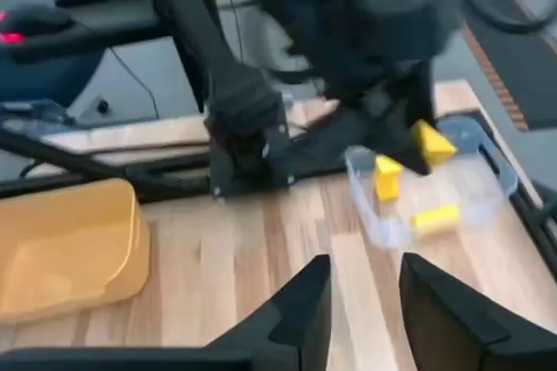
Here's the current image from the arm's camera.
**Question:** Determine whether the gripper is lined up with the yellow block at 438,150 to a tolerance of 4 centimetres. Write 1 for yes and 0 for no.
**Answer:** 0

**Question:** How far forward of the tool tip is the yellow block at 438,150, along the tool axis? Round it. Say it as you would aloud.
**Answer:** Twenty centimetres

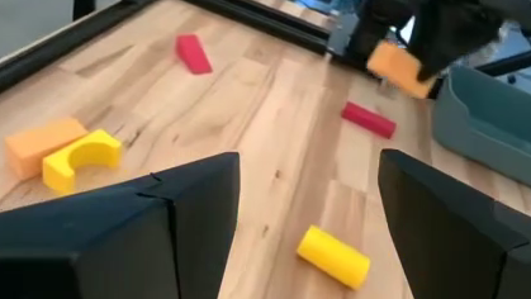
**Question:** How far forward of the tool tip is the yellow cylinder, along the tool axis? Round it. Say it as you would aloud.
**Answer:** Nineteen centimetres

